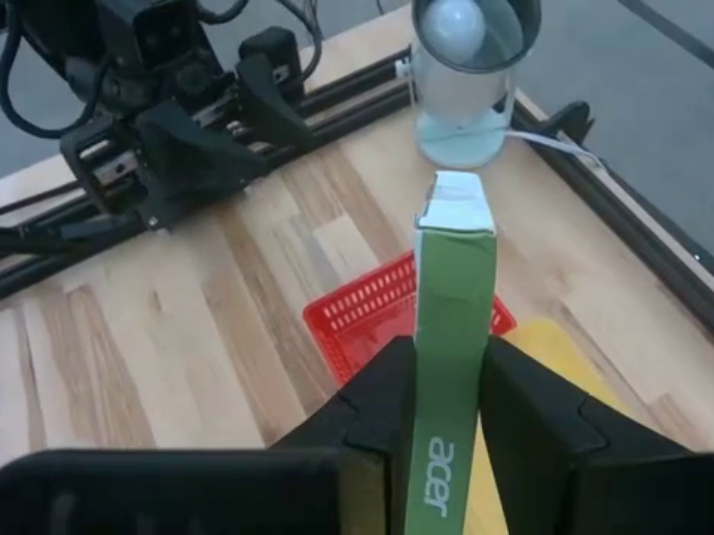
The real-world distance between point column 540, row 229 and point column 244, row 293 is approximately 31.8 cm.
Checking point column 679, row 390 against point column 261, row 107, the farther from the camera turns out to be point column 679, row 390.
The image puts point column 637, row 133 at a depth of 159.6 cm.
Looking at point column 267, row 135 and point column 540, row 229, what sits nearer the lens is point column 267, row 135.
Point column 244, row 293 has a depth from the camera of 51.3 cm.
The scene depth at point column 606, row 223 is 48.6 cm.
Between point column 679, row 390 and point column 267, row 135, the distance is 40.4 cm.
